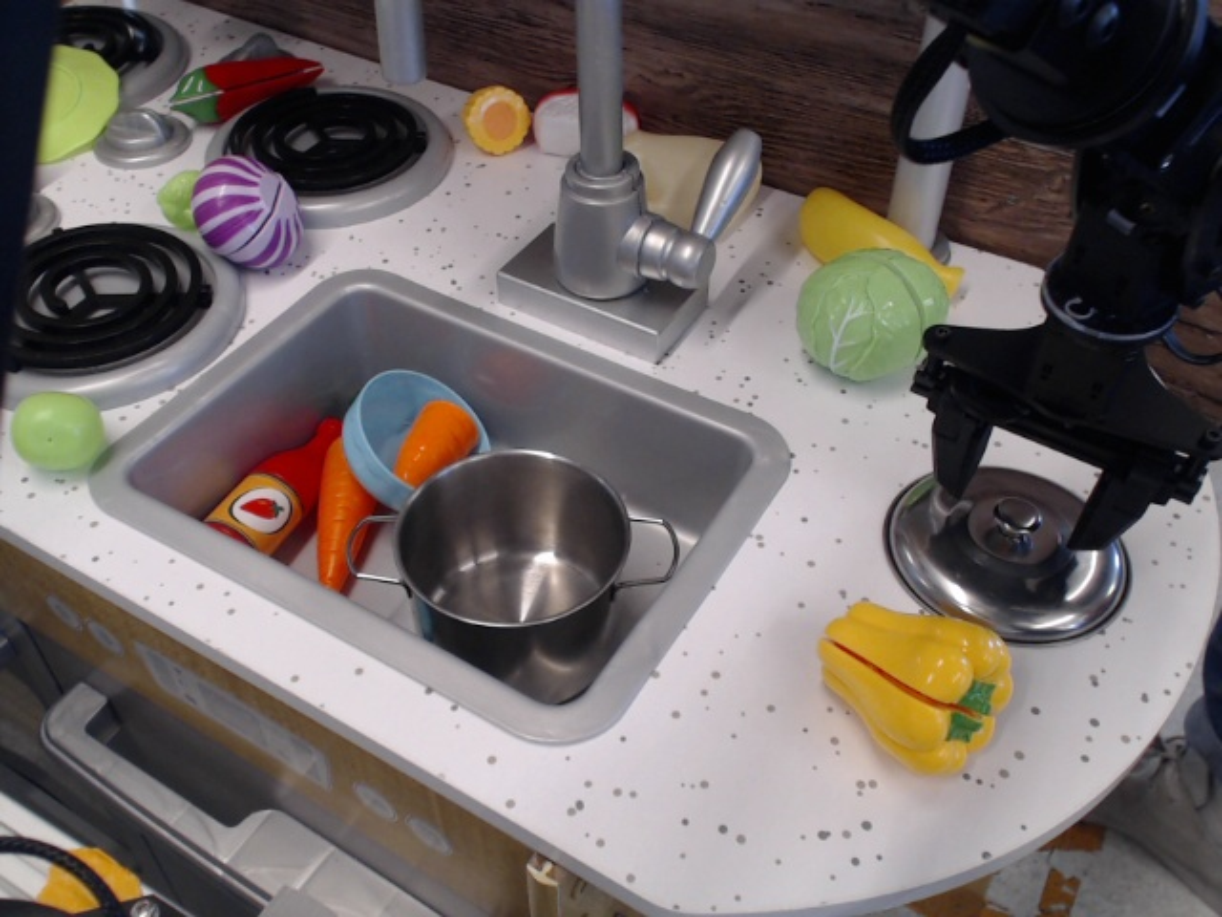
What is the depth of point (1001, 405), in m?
0.409
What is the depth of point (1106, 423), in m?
0.381
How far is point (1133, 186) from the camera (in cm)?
33.2
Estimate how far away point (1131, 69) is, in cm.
22.9
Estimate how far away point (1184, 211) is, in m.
0.325
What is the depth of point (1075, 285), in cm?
35.1
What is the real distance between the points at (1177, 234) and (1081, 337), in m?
0.041
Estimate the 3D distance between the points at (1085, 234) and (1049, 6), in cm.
14.2
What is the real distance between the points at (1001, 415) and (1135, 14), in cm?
20.2
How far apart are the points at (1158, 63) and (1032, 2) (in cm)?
3.7
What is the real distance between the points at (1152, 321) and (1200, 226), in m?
0.049
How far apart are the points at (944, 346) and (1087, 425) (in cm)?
5.4
